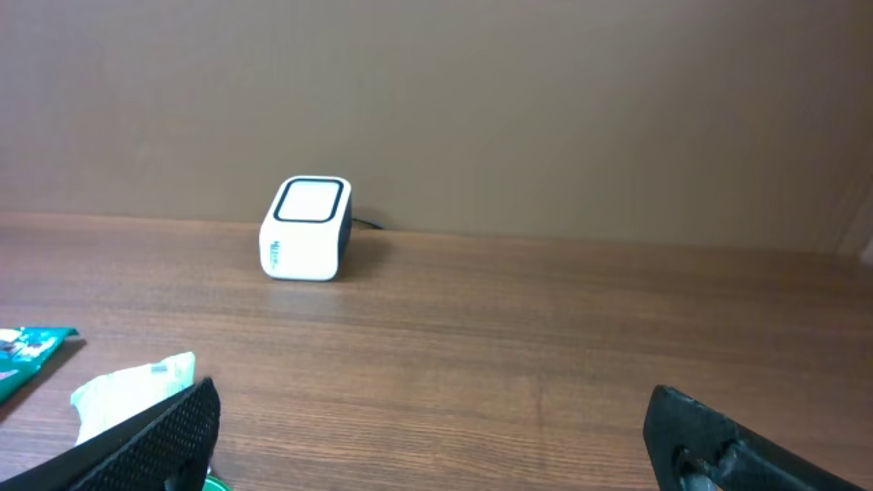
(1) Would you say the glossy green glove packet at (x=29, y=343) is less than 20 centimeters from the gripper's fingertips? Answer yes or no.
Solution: No.
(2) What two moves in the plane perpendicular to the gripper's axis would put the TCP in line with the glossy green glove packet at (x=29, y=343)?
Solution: 34.1 centimeters to the left, 15.8 centimeters down.
